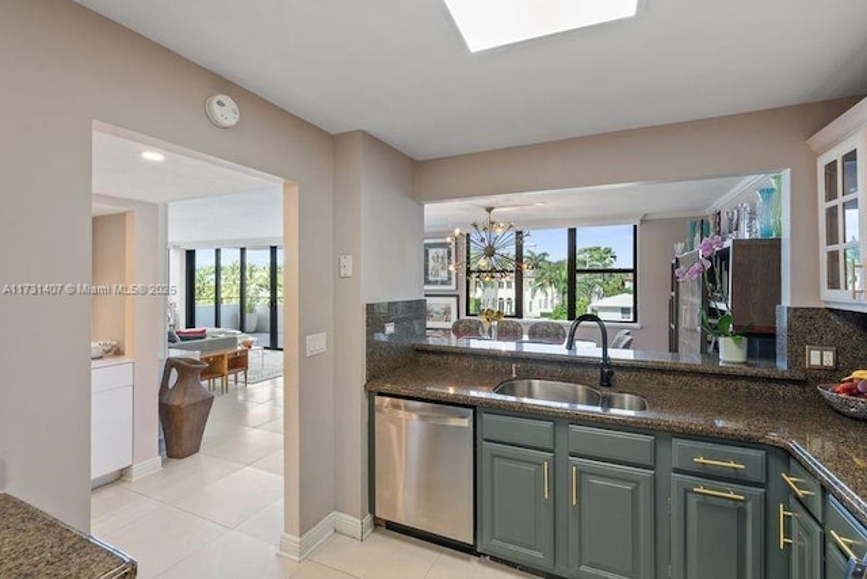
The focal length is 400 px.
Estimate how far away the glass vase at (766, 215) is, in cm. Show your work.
Endpoints: (766, 187), (766, 238)
True span ~ 30.7 cm
Span in pixels = 238 - 187 = 51 px
Depth = focal length * true span / span in pixels = 400 * 30.7 / 51 = 240.8 cm
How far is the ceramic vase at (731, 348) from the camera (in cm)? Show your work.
Endpoints: (718, 350), (747, 350)
True span ~ 15.8 cm
Span in pixels = 747 - 718 = 29 px
Depth = focal length * true span / span in pixels = 400 * 15.8 / 29 = 217.9 cm
